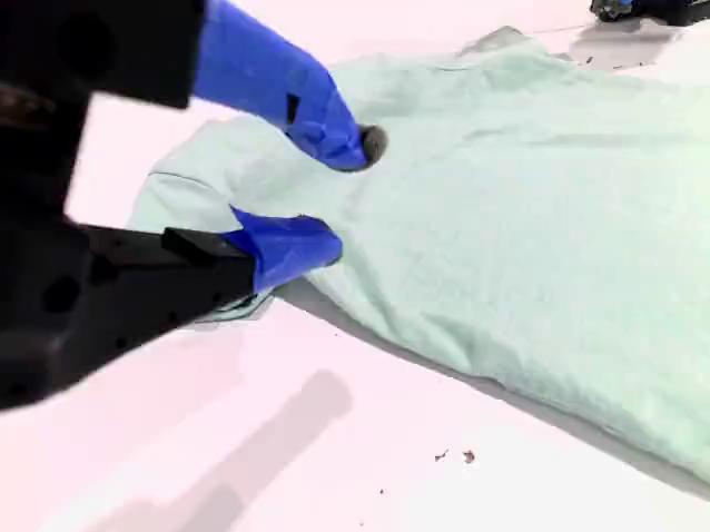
From the camera, how far is the spot at 413,337? (in cm) Answer: 15
From the camera, how far is the spot at 625,494? (in cm) Answer: 11
From the camera, how far is the spot at 22,470? (in cm) Answer: 14
From the camera, how far is the spot at 270,506? (in cm) Answer: 12
From the camera, how far is the spot at 280,501? (in cm) Answer: 12
From the camera, how far is the spot at 317,323? (in cm) Answer: 17
Report the depth value at the spot at 526,472. (in cm) Answer: 12
What's the straight distance from the spot at 22,470 over to the spot at 317,323? (in cm) Answer: 9
